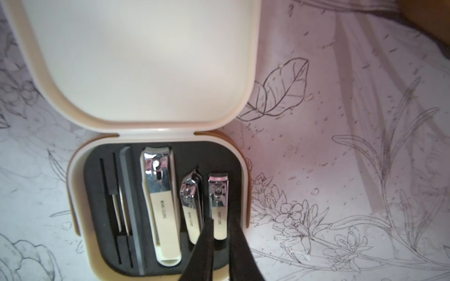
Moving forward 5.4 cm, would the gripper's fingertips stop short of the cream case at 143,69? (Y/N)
N

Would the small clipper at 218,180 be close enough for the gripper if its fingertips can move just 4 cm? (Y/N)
Y

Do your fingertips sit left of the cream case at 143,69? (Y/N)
N

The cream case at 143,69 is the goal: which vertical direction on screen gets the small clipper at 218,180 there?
up

